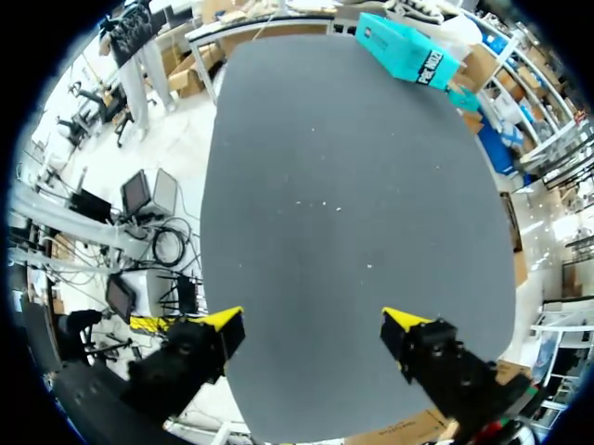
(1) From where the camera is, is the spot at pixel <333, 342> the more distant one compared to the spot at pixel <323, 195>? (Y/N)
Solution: N
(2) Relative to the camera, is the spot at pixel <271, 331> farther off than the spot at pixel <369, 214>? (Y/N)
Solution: N
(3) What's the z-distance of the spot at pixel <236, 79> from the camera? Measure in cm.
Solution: 36 centimetres
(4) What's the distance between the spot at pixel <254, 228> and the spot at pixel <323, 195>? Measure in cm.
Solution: 12 centimetres
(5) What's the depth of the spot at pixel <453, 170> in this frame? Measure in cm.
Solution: 33 centimetres
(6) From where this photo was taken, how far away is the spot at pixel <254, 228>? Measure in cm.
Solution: 28 centimetres
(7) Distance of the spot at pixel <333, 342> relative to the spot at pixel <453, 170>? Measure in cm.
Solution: 42 centimetres
